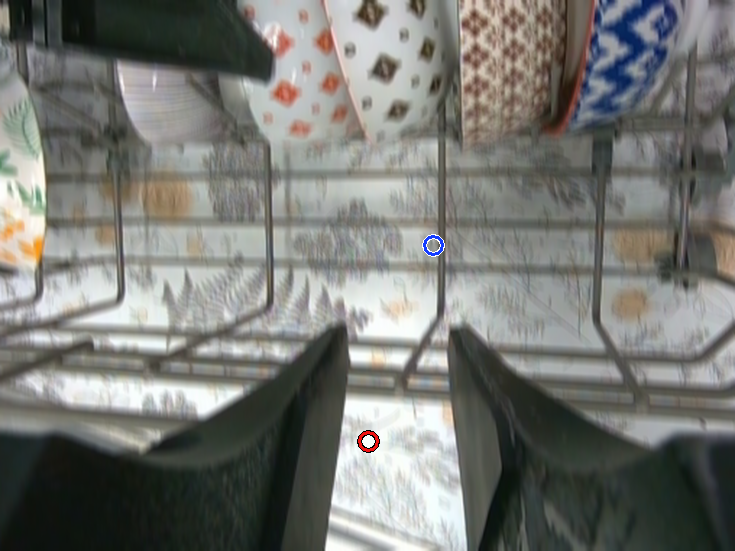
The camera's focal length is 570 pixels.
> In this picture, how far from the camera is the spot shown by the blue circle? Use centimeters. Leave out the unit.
36.6
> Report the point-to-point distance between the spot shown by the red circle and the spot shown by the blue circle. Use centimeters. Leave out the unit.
14.4
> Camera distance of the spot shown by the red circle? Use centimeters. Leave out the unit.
39.6
